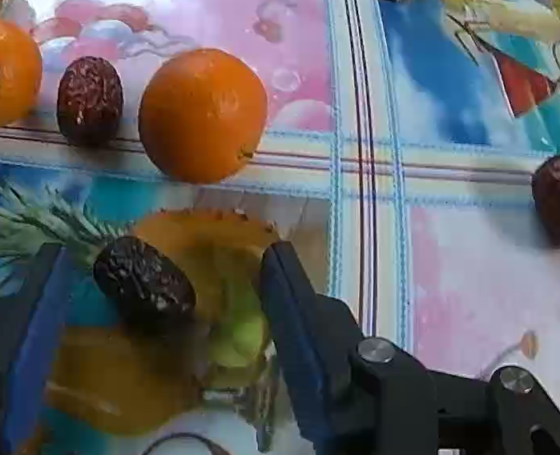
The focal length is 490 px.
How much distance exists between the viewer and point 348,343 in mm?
89

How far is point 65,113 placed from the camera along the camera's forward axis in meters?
0.125

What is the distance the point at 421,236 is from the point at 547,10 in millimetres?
134

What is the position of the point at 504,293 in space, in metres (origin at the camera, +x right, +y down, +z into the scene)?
(0.064, 0.021, 0.130)

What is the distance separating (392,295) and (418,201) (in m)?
0.029

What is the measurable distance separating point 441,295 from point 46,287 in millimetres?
98

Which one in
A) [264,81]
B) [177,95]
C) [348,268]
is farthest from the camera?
[264,81]

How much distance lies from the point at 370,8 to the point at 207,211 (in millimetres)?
101

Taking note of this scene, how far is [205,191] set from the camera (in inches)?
5.30

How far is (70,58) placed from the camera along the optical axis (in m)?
0.148

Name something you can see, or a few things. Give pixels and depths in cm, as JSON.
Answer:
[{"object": "dark date", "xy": [143, 284], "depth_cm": 10.9}]

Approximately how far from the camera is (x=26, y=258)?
0.120 meters

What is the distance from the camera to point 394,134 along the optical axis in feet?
0.486

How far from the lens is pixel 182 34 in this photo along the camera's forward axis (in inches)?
6.15

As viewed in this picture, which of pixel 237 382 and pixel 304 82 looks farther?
pixel 304 82

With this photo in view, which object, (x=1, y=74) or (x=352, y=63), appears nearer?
(x=1, y=74)

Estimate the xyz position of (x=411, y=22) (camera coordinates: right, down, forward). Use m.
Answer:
(0.052, -0.073, 0.170)

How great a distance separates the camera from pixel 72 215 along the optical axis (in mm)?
127
